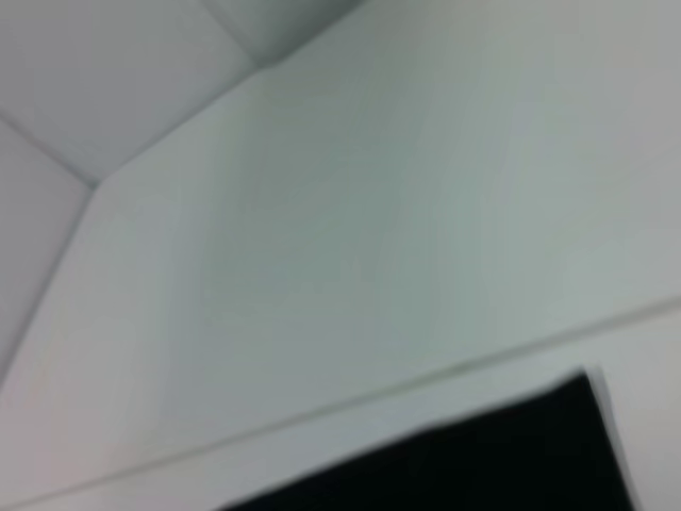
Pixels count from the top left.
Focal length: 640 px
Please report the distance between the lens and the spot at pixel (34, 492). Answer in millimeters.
626 mm
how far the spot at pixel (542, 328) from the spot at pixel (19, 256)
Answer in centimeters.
83.1 cm
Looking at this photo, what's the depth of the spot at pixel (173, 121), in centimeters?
99.7 cm
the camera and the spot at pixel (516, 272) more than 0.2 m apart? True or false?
true
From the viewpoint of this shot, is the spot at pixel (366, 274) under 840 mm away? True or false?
true
